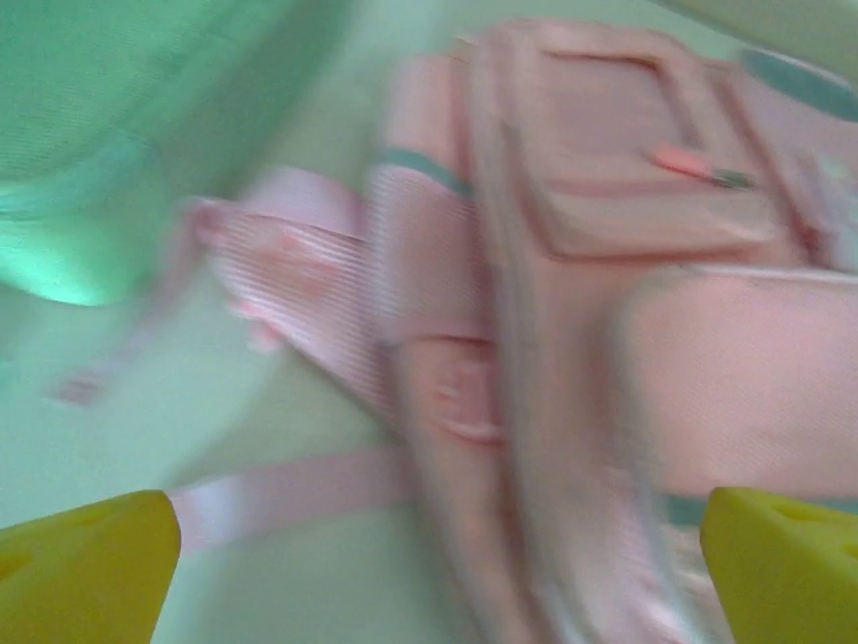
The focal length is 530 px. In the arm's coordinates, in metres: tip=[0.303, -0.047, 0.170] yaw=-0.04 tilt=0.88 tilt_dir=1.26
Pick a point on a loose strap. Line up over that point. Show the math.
Loose strap: pixel (288, 490)
Going straight down, the gripper lands at: (332, 529)
Offset right in the image ≈ -0.020 m
Offset up in the image ≈ 0.016 m
Image right, in the arm's axes = (cos(yaw), sin(yaw)) = (cos(-0.04), sin(-0.04)) = (0.999, -0.040)
Image up, in the arm's axes = (-sin(yaw), cos(yaw)) = (0.040, 0.999)
Move = offset right × image right + offset up × image up = -0.020 × (0.999, -0.040) + 0.016 × (0.040, 0.999) = (-0.019, 0.017) m
New position = tip + move = (0.303, -0.047) + (-0.019, 0.017) = (0.284, -0.030) m
Distance to move = √((-0.019)² + 0.017²) = 0.025 m
Lined up already (within 0.02 m)? 0.025 ≥ 0.02, so no
